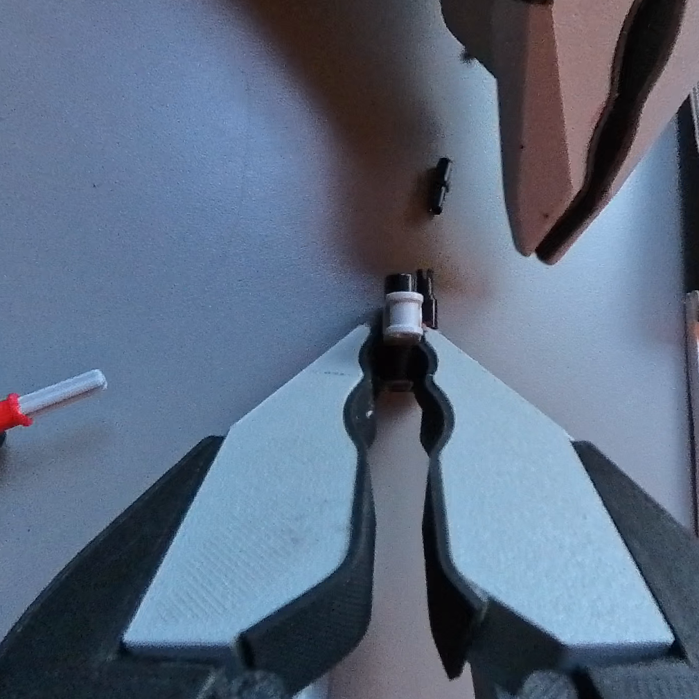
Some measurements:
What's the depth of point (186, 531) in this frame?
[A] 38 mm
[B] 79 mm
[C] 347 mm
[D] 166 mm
[B]

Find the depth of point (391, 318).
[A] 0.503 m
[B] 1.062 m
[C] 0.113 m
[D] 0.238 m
[C]

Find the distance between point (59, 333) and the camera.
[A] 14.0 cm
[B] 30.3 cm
[A]

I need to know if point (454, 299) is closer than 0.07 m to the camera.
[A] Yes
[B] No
[B]

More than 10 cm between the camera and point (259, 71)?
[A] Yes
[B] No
[A]

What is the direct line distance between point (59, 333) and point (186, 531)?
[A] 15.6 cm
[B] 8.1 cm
[B]

